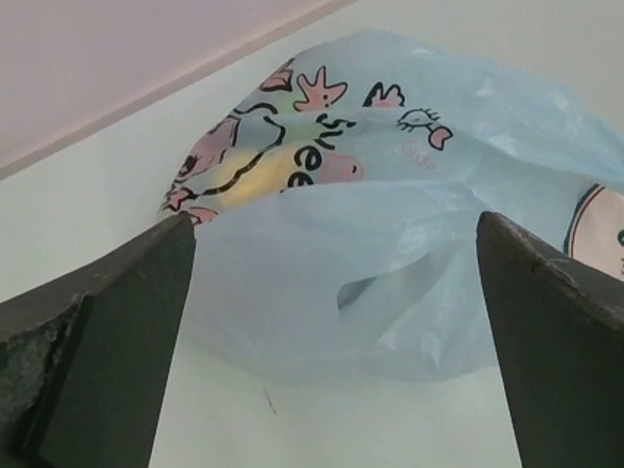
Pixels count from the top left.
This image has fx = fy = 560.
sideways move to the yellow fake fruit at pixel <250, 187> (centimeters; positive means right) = -7.9
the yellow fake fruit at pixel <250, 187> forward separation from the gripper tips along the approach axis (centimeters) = 22.5
